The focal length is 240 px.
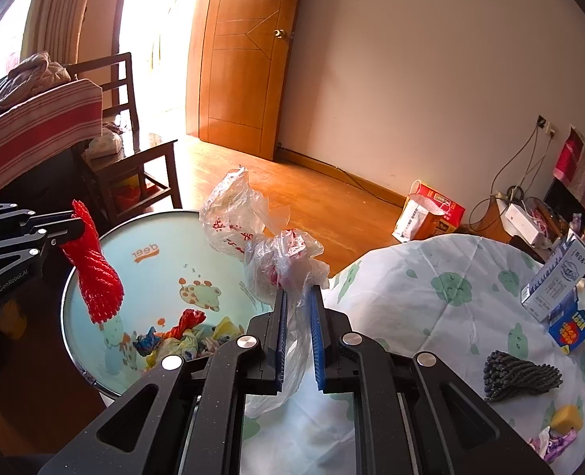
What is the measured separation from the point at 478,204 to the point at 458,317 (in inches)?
61.52

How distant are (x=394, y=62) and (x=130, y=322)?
5.468 ft

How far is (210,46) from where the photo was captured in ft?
4.586

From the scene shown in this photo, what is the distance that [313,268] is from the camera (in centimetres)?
12.2

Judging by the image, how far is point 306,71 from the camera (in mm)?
1376

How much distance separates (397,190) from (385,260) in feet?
4.899

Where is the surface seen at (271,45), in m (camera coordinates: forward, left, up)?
(1.244, 0.146, 1.276)

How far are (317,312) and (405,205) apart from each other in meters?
1.304

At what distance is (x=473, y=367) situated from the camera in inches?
6.01

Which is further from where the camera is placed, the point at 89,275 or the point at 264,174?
the point at 264,174

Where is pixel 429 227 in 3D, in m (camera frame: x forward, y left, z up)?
(1.180, -0.750, 0.055)

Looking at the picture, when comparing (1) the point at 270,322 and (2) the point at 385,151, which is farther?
(2) the point at 385,151

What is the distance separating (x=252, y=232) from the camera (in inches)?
5.50

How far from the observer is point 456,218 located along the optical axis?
3.895 ft

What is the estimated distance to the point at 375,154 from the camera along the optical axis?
4.927 ft

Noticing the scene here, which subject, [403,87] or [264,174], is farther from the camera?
[264,174]

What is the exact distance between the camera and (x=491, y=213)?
45.75 inches
